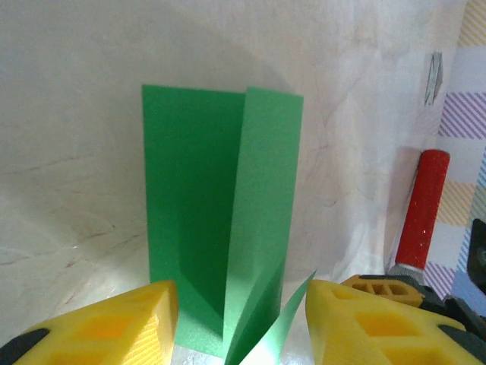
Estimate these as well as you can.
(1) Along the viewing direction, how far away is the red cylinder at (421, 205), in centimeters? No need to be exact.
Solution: It's 45 cm away.
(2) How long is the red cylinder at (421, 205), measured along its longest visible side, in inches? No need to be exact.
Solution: Roughly 7 in at its longest.
